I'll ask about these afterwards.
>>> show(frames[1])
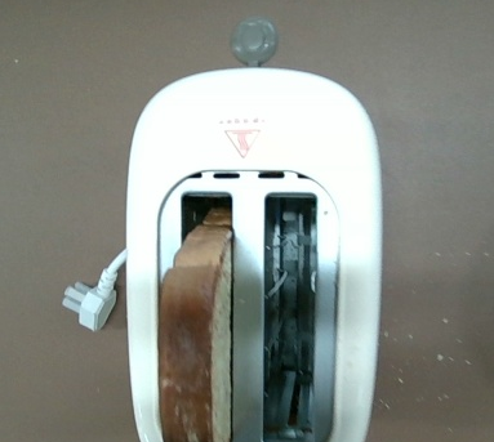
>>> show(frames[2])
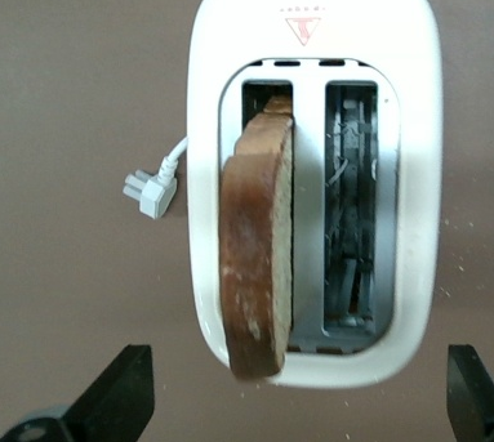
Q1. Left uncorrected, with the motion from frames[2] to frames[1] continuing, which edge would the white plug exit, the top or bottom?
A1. bottom

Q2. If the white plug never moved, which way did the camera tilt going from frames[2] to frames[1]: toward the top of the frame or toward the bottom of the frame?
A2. toward the top of the frame

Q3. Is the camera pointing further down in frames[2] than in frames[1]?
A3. yes

